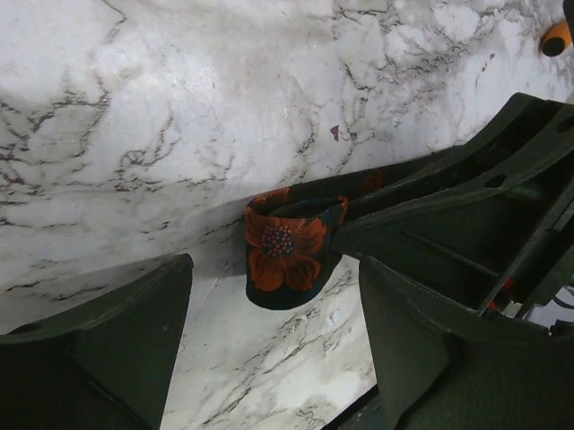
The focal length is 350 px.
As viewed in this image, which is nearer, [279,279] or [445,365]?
[445,365]

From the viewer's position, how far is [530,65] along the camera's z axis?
1.313 ft

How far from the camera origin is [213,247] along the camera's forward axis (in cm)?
16.1

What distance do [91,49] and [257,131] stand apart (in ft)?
0.238

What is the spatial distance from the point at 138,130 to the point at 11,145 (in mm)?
39

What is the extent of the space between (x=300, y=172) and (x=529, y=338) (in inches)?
5.46

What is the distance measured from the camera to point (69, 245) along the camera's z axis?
0.121 meters

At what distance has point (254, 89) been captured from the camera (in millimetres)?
158

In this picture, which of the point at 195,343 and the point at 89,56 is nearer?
the point at 89,56

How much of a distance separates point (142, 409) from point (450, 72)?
11.79 inches

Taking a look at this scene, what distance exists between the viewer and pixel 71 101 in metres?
0.113

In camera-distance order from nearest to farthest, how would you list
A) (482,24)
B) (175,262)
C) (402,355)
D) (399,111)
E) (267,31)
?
(402,355), (175,262), (267,31), (399,111), (482,24)

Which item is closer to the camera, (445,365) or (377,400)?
(445,365)

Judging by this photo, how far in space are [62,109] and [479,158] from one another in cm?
18.9

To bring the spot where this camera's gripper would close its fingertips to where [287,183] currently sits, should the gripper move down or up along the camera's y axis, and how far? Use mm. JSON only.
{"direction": "up", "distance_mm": 38}

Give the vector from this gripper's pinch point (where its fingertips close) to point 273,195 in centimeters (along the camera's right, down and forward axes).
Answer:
(-0.1, -3.0, 2.0)

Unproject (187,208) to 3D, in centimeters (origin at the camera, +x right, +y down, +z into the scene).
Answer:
(-4.3, -0.5, 14.8)

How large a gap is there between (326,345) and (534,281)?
130 mm

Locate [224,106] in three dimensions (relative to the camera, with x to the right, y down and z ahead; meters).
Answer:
(-0.028, -0.049, 0.150)

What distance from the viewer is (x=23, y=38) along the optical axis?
4.02 inches

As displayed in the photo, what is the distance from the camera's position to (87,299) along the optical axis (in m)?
0.128

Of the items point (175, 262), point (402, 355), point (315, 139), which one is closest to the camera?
point (402, 355)

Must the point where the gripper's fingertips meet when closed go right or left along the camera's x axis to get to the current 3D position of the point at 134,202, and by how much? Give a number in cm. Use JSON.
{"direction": "left", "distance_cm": 5.2}

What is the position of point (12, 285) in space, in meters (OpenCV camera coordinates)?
(-0.090, 0.021, 0.112)

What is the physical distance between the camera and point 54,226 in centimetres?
11.7

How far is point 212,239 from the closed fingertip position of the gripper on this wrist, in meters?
0.032

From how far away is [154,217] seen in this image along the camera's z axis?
5.49 inches
